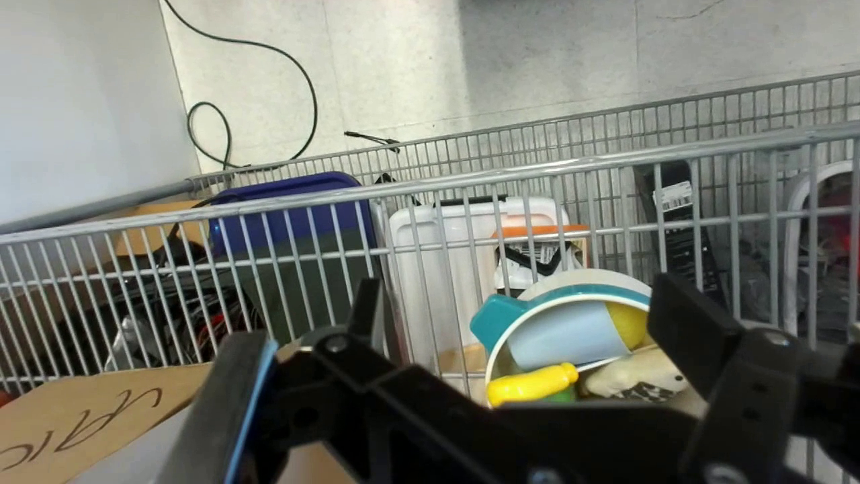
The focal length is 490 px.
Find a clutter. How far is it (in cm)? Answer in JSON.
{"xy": [619, 376], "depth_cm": 29.1}
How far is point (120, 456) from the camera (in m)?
0.287
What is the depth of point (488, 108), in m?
1.026
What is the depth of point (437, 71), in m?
1.038
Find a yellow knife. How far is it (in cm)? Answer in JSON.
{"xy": [533, 384], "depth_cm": 29.7}
